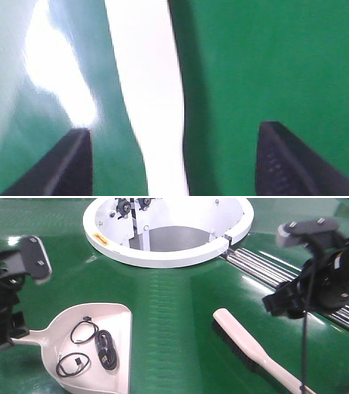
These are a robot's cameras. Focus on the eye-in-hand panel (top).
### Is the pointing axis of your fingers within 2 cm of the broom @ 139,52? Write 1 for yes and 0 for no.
0

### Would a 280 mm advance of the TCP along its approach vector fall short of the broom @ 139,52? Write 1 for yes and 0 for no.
0

